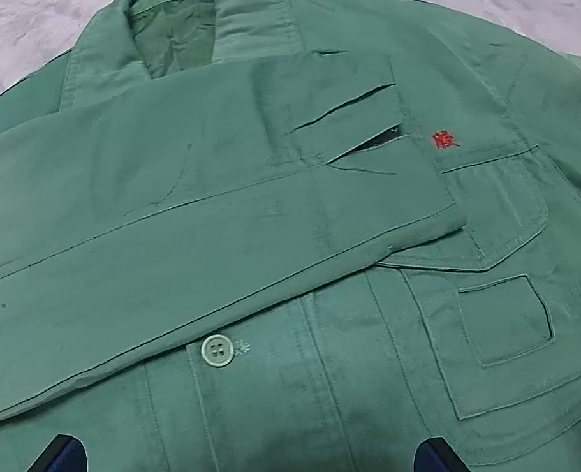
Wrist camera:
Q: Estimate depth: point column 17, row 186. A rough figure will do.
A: around 0.21 m
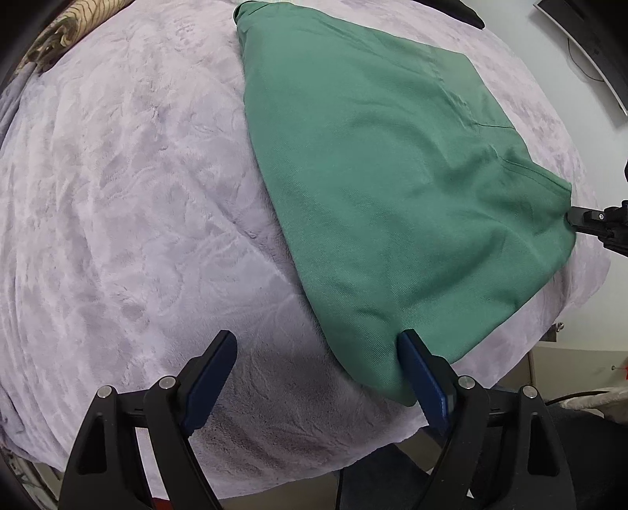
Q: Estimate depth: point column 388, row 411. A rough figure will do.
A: around 0.15 m
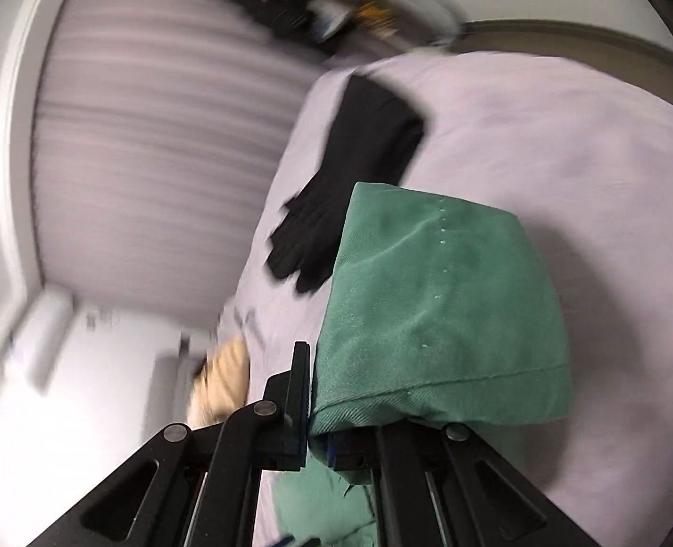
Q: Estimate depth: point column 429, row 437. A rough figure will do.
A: around 0.07 m
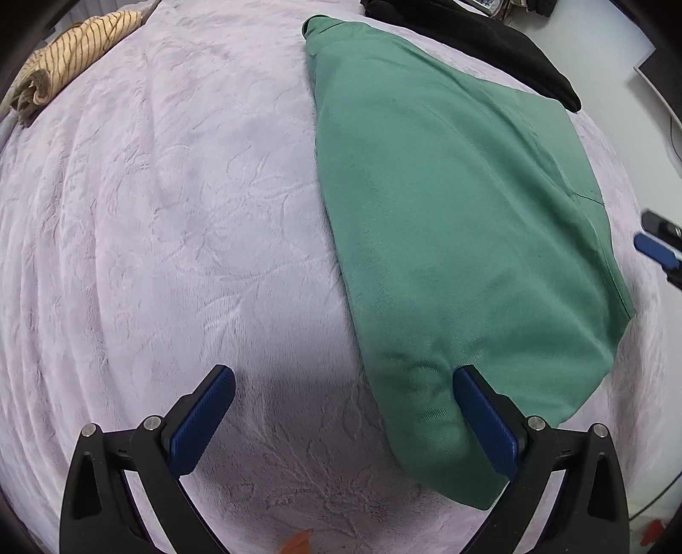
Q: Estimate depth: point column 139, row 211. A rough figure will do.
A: around 0.14 m
